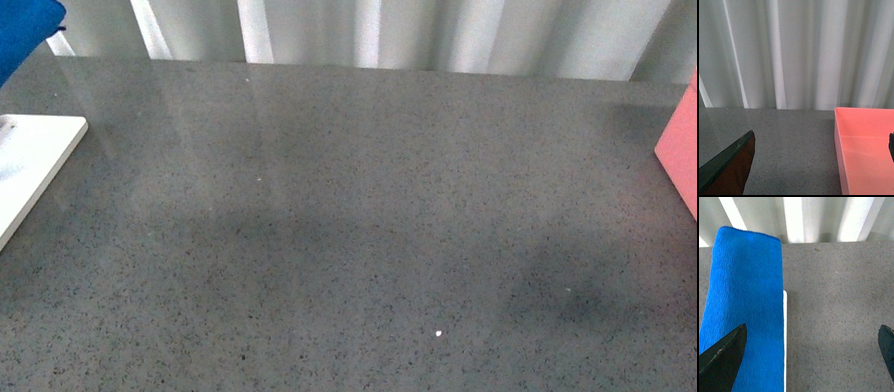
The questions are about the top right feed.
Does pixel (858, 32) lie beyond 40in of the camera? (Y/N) N.
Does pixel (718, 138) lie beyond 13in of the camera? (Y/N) Y.
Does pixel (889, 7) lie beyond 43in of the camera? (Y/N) N.
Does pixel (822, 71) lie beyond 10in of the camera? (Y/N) Y.
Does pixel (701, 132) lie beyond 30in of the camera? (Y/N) N.
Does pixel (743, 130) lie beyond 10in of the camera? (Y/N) Y.
